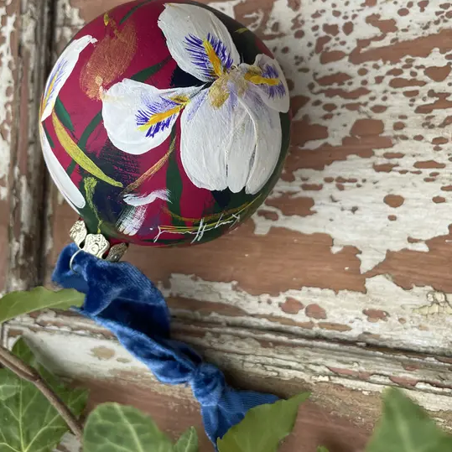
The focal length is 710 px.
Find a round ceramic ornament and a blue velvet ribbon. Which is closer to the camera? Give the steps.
Round ceramic ornament: at (164, 122), depth ~ 20.4 cm
Blue velvet ribbon: at (152, 335), depth ~ 25.9 cm
Depths: 20.4 < 25.9
Closer: round ceramic ornament
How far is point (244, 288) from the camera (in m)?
0.264
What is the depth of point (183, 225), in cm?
22.0
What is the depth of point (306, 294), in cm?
25.7
